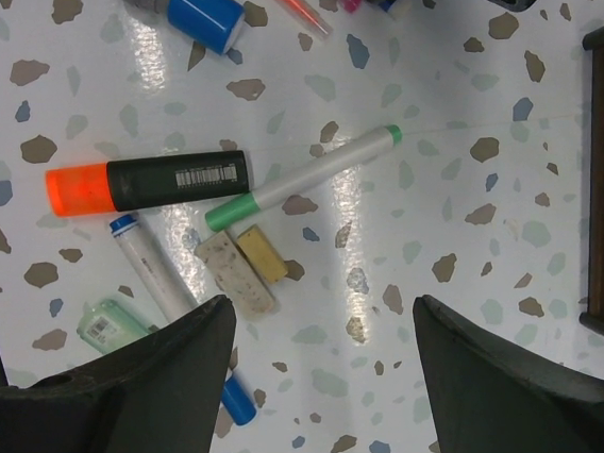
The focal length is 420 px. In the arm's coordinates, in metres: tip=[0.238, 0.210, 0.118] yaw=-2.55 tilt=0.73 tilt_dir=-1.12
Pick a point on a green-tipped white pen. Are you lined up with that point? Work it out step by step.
Green-tipped white pen: pixel (309, 177)
Spot straight below the gripper: (301, 256)
Error right in the image ~ 0.005 m
Error up in the image ~ 0.047 m
Image right, in the arm's axes = (cos(yaw), sin(yaw)) = (cos(-2.55), sin(-2.55)) = (-0.830, -0.558)
Image up, in the arm's axes = (-sin(yaw), cos(yaw)) = (0.558, -0.830)
Move = error right * image right + error up * image up = 0.005 * (-0.830, -0.558) + 0.047 * (0.558, -0.830) = (0.022, -0.042) m
Target = tip + move = (0.238, 0.210) + (0.022, -0.042) = (0.260, 0.168) m
Length of the move = sqrt(0.022**2 + (-0.042)**2) = 0.047 m
Lined up (within 0.02 m)? 0.047 >= 0.02, so no
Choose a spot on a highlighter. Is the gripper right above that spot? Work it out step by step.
Highlighter: pixel (148, 184)
Spot straight below the gripper: (301, 256)
Error right in the image ~ -0.083 m
Error up in the image ~ 0.043 m
Image right, in the arm's axes = (cos(yaw), sin(yaw)) = (cos(-2.55), sin(-2.55)) = (-0.830, -0.558)
Image up, in the arm's axes = (-sin(yaw), cos(yaw)) = (0.558, -0.830)
Move = error right * image right + error up * image up = -0.083 * (-0.830, -0.558) + 0.043 * (0.558, -0.830) = (0.093, 0.011) m
Target = tip + move = (0.238, 0.210) + (0.093, 0.011) = (0.331, 0.221) m
Length of the move = sqrt(0.093**2 + 0.011**2) = 0.094 m
Lined up (within 0.02 m)? 0.094 >= 0.02, so no
